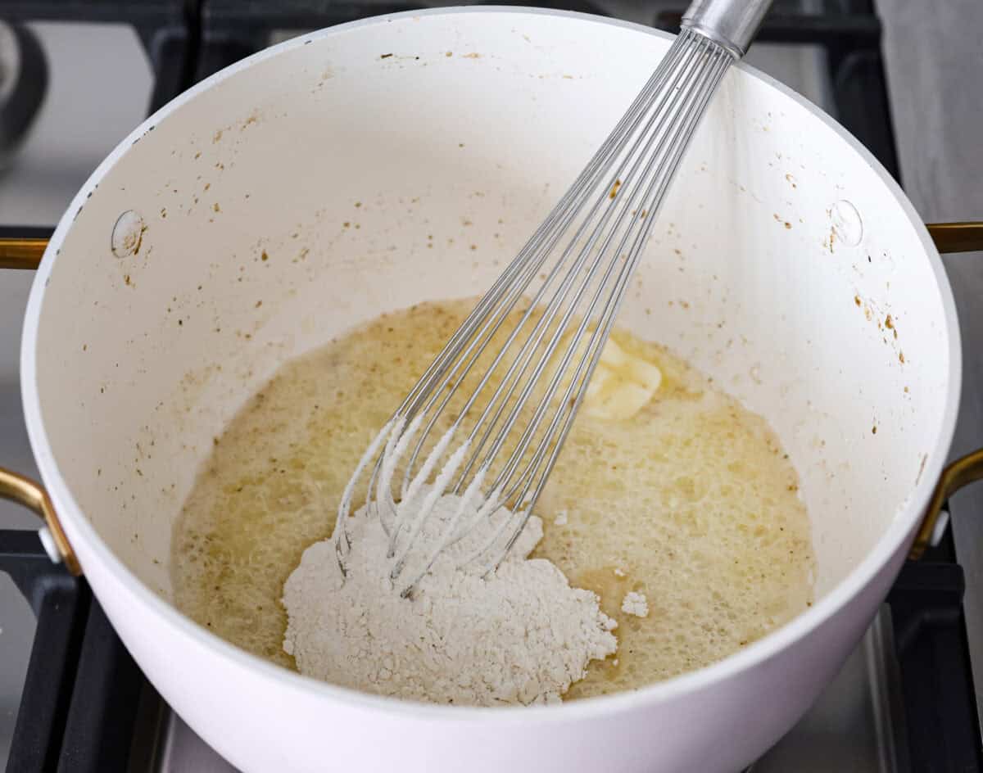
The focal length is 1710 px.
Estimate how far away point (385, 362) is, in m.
0.518
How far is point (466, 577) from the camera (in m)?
0.450
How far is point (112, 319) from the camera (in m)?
0.449
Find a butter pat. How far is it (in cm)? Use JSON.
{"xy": [620, 384], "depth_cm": 50.3}
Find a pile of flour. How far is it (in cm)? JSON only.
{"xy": [442, 621], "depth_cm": 44.2}
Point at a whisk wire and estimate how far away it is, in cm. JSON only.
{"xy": [536, 339], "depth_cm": 44.6}
